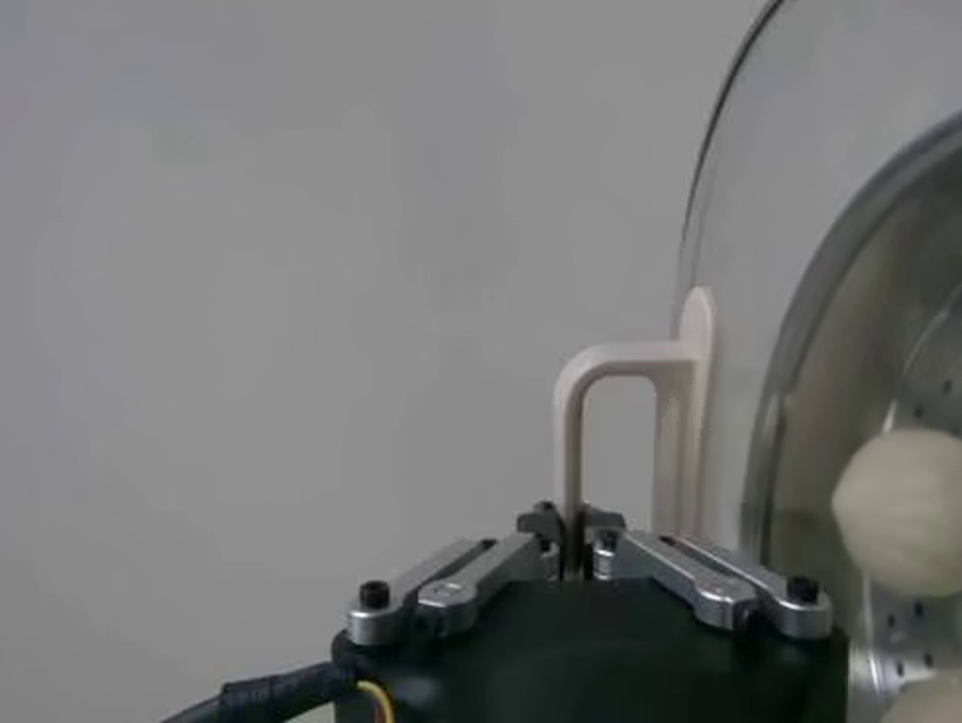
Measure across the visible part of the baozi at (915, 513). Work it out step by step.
Real size ≈ 7.4 cm
Endpoints: (881, 583), (953, 439)
Size in pixels = √((953 - 881)² + (583 - 439)²) = 161 px
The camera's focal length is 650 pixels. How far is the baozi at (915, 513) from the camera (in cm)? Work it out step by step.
Distance = focal length × real size / size in pixels = 650 × 7.4 / 161 = 29.9 cm
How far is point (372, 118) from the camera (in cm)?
54.6
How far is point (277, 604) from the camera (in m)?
0.597
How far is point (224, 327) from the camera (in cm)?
58.1
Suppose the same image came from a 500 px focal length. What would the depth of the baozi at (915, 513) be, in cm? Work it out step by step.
Distance = focal length × real size / size in pixels = 500 × 7.4 / 161 = 23.0 cm
